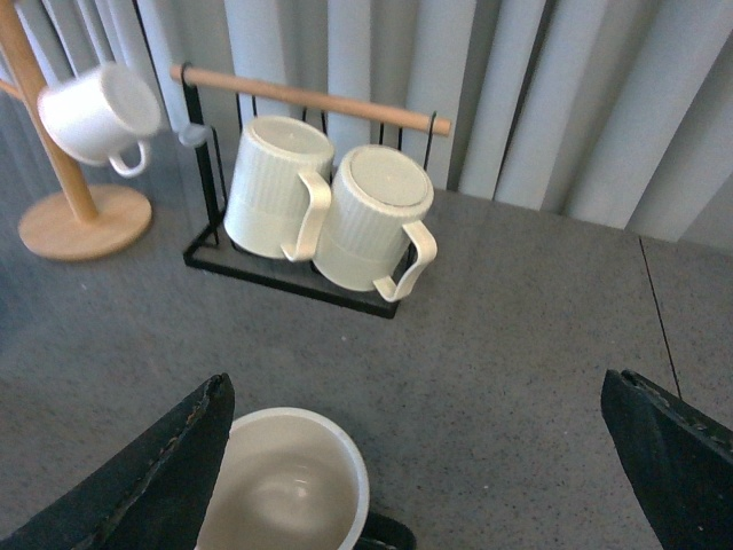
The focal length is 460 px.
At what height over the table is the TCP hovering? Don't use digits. twenty-five centimetres
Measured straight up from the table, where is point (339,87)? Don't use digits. thirteen centimetres
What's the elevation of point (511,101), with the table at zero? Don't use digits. fourteen centimetres
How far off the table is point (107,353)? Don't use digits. zero centimetres
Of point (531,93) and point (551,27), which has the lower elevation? point (531,93)
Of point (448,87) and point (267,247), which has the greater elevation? point (448,87)
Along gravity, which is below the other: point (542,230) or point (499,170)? point (542,230)
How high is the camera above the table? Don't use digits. thirty-three centimetres
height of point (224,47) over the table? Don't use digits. fifteen centimetres
